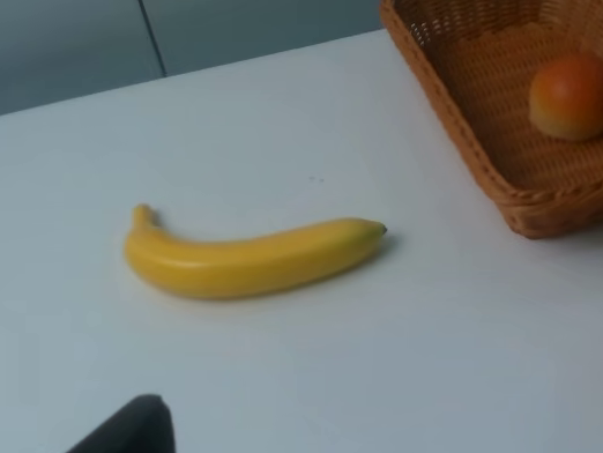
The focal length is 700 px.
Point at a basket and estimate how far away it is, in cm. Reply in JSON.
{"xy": [577, 212], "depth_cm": 46.4}
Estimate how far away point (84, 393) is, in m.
0.442
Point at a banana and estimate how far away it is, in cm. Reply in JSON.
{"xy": [248, 259], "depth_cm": 46.7}
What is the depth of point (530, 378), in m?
0.437
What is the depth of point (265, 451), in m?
0.413
